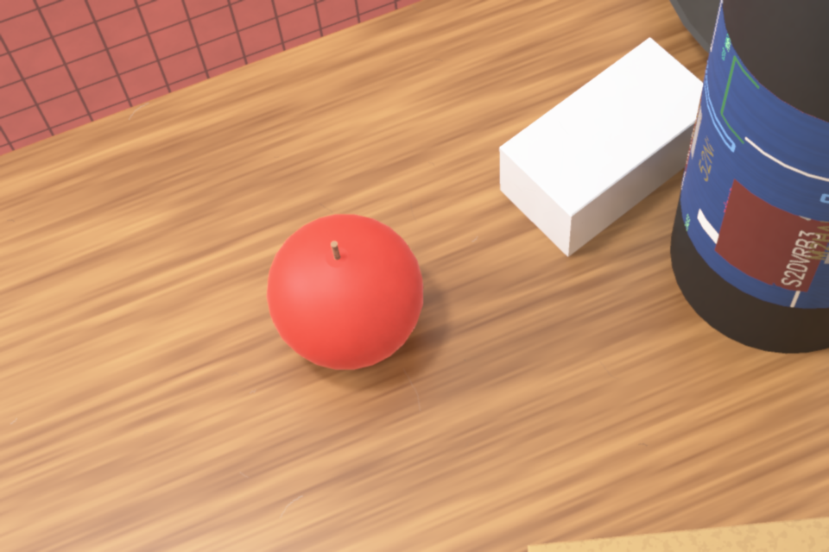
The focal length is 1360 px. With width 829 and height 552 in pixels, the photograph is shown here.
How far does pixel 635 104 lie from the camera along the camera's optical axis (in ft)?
1.79

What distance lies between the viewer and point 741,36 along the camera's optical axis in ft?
1.31

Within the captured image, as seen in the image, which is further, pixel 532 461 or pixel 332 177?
pixel 332 177

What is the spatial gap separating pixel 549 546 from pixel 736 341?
0.12 metres

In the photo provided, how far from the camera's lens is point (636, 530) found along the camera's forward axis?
50.0 cm

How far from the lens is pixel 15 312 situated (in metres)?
0.56

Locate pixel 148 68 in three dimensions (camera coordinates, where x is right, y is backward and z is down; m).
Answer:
(-0.203, -1.041, -0.159)

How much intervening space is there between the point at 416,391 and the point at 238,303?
83 mm

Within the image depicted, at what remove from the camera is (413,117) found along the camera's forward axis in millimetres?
591

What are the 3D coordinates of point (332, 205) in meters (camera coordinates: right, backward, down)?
(-0.034, -0.573, -0.030)

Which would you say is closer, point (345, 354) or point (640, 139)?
point (345, 354)

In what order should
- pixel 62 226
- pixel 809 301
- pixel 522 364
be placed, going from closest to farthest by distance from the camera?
pixel 809 301
pixel 522 364
pixel 62 226

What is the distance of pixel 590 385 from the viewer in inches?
20.77

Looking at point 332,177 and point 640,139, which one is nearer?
point 640,139

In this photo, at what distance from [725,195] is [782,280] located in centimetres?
4.2

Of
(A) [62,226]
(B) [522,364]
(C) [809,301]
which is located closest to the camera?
(C) [809,301]

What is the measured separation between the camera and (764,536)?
47.2cm

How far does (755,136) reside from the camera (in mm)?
422

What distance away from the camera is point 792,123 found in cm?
40.4

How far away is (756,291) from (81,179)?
0.942 feet

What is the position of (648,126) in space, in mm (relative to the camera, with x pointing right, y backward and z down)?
(93, -541, -59)

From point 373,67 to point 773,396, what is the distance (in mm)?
224

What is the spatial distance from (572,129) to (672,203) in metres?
0.06
